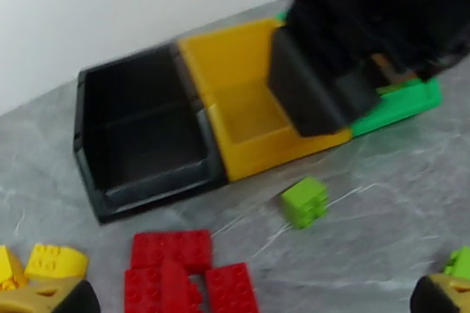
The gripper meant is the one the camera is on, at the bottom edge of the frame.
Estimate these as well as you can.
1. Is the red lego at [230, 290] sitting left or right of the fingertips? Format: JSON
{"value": "left"}
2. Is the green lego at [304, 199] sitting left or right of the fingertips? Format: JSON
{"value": "right"}
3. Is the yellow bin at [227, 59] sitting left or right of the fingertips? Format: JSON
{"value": "left"}
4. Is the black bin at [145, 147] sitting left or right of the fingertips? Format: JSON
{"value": "left"}
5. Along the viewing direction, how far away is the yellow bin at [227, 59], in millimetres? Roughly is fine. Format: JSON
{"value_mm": 440}
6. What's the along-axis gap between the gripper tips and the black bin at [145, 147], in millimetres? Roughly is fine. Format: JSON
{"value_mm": 276}
